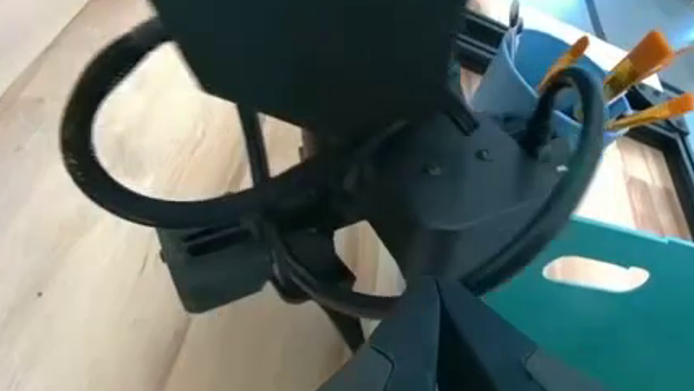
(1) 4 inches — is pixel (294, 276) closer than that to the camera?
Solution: no
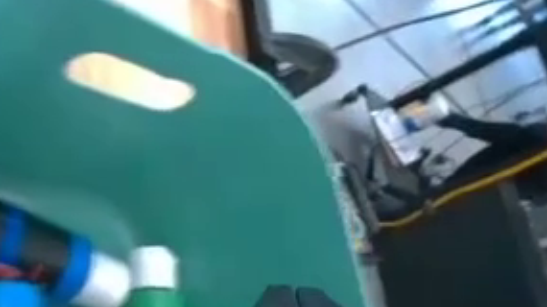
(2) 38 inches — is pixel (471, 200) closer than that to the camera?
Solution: no
